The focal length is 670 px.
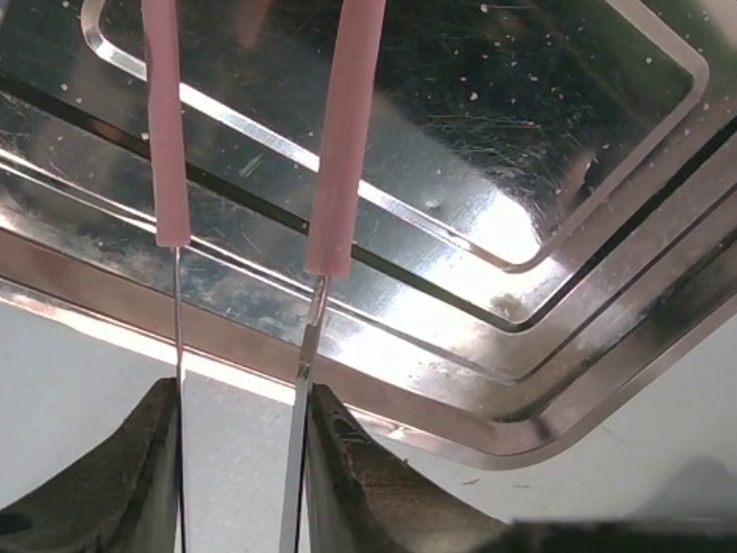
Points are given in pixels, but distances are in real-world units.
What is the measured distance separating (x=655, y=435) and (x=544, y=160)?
0.185 m

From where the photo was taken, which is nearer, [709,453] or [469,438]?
[469,438]

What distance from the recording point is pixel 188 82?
0.190 m

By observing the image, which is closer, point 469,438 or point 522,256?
point 522,256

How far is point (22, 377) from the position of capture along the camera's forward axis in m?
0.236

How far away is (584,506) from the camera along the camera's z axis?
382mm

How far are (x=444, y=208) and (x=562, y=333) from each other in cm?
9.0

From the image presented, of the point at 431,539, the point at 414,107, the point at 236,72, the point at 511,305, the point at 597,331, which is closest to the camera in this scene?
the point at 431,539

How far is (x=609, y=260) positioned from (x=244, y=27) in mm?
165

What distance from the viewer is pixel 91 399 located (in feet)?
0.822

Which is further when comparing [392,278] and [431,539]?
[392,278]

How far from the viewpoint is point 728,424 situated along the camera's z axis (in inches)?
14.31

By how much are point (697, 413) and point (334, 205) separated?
279mm

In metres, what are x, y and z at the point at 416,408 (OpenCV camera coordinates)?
(0.019, 0.057, 0.292)

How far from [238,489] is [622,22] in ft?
0.782

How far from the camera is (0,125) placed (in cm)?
18.2

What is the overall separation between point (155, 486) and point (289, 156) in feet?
0.464

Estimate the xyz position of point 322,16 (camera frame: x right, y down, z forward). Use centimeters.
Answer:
(-1.4, -7.2, 19.0)

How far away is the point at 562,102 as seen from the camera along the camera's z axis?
22.8 cm

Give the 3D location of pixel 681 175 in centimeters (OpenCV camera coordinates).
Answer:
(10.8, -3.5, 25.8)

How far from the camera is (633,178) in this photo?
9.98 inches

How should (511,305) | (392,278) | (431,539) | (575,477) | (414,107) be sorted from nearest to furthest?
(431,539)
(414,107)
(392,278)
(511,305)
(575,477)

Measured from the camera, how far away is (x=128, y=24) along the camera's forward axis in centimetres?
17.7
